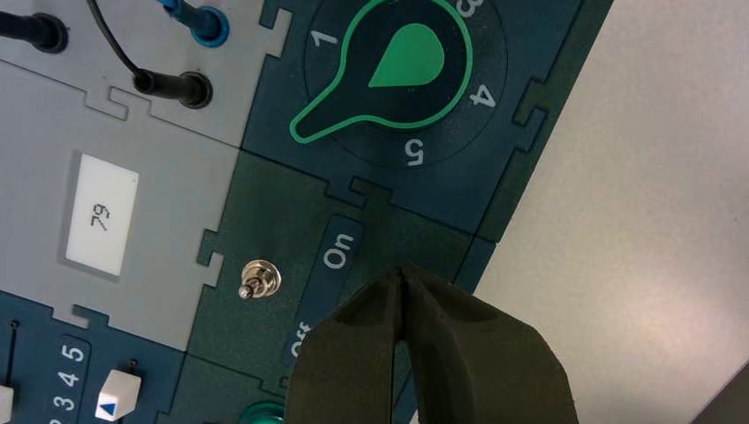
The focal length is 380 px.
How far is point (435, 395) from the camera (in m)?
0.104
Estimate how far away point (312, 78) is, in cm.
14.3
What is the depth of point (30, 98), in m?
0.149
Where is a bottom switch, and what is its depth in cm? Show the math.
Pixel: (117, 395)
Edge pixels: (100, 392), (136, 401)
Apparent size = sqrt((136 - 100)^2 + (401 - 392)^2) = 37 px
Physical size: about 1.6 cm
Depth = focal length * physical size / apparent size = 380 * 1.6 / 37 = 16.4 cm
